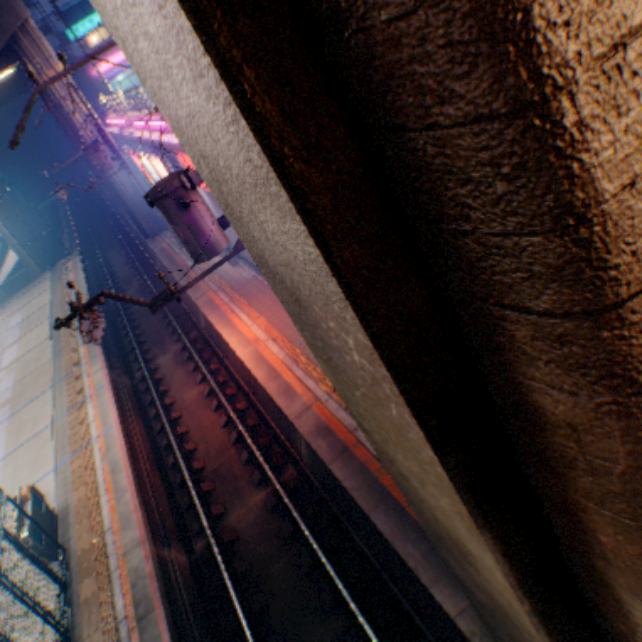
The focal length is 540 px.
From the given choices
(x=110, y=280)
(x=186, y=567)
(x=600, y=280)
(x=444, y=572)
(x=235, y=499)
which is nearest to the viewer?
(x=600, y=280)

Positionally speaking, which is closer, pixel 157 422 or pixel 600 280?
pixel 600 280

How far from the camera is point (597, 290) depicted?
1.95 m

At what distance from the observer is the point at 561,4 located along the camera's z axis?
1.46 meters

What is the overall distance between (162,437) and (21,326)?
1853 centimetres

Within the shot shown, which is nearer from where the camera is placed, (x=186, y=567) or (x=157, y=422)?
(x=186, y=567)

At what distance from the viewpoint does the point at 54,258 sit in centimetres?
4089

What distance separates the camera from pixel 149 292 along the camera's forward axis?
28822 mm

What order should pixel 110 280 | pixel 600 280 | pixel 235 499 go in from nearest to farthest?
pixel 600 280 < pixel 235 499 < pixel 110 280

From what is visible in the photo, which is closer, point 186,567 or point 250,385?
point 186,567

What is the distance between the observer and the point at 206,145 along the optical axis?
2.70 m

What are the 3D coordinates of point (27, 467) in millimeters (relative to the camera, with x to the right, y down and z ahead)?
(-10242, 5044, 18232)

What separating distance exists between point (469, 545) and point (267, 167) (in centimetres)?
297

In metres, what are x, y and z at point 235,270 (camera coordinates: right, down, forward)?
(-3.83, -2.24, 22.92)

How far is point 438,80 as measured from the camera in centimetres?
161

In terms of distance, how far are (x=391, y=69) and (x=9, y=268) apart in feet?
138

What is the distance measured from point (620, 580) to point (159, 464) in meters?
16.3

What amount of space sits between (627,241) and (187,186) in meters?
8.14

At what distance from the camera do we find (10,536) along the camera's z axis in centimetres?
1196

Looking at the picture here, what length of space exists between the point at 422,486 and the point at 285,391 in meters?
11.4

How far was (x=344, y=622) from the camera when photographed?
37.2 feet

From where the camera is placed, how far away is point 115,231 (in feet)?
141

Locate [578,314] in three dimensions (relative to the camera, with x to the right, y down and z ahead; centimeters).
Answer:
(87, -4, 202)
